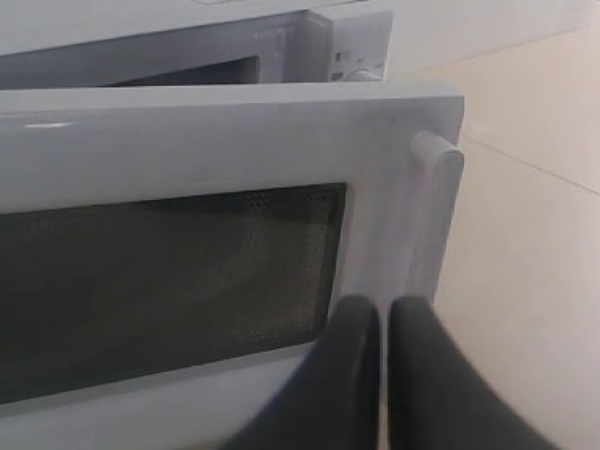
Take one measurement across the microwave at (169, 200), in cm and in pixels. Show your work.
True span: about 26.9 cm
Edge pixels: (156, 32), (188, 444)
Span in the image = sqrt((188 - 156)^2 + (444 - 32)^2) = 413 px
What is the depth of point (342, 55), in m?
0.59
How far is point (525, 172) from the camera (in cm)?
101.0
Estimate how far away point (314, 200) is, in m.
0.45
